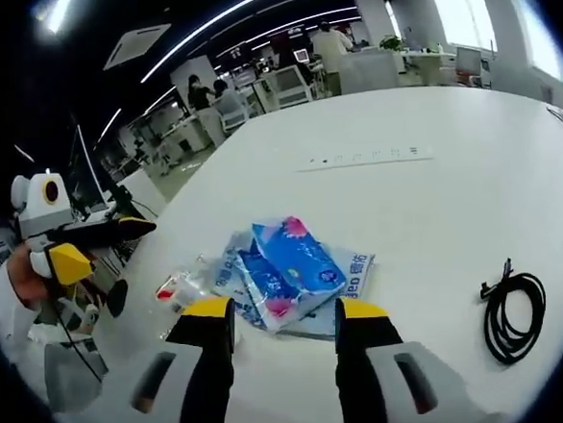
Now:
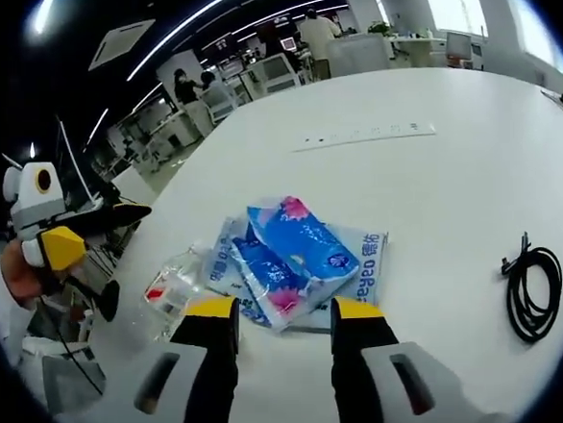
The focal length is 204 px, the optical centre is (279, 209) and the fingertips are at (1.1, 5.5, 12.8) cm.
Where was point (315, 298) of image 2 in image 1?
[305, 307]
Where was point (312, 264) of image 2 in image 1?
[305, 278]
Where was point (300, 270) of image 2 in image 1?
[294, 282]
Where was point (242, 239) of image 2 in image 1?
[246, 252]
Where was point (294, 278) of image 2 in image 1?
[288, 289]
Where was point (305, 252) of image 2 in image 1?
[301, 267]
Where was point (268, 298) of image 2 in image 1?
[266, 305]
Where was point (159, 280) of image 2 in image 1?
[169, 282]
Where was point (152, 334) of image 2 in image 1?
[160, 331]
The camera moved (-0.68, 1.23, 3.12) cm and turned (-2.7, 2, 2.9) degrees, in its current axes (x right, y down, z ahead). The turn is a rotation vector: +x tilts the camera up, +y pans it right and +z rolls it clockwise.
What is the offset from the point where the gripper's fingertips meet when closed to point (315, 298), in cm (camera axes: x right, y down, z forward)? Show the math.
In image 1: (305, 307)
Lens distortion: small
Without the rotation = (305, 307) rotated by (2.7, -2, -2.9) degrees = (302, 294)
Shift in x = 302 - 315 = -13 px
Pixels from centre = 302 - 279 = 23 px
Depth = (focal length * move right - pixels from centre * move ahead) / shift = (204 * (-0.68) - 23 * 3.12) / (-13) = (-138.72 - 71.76) / (-13) = -210.48 / (-13) = 16.2 cm
Right of the camera ≈ 3.0 cm
Down from the camera ≈ 7.8 cm
From the fingertips = (right, down, depth) - fingertips = (3.0, 7.8, 16.2) - (1.1, 5.5, 12.8) = (1.9, 2.3, 3.4) cm
If I closed now, would that point be between the fingertips? no
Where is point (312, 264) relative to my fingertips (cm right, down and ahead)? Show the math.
In image 1: (305, 278)
Lens distortion: small
Without the rotation = (305, 278) rotated by (2.7, -2, -2.9) degrees = (301, 266)
Shift in x = 301 - 312 = -11 px
Pixels from centre = 301 - 279 = 22 px
Depth = (focal length * move right - pixels from centre * move ahead) / shift = (204 * (-0.68) - 22 * 3.12) / (-11) = (-138.72 - 68.64) / (-11) = -207.36 / (-11) = 18.9 cm
Right of the camera ≈ 3.2 cm
Down from the camera ≈ 5.4 cm
From the fingertips = (right, down, depth) - fingertips = (3.2, 5.4, 18.9) - (1.1, 5.5, 12.8) = (2.1, -0.1, 6.1) cm
If I closed now, would that point be between the fingertips? no
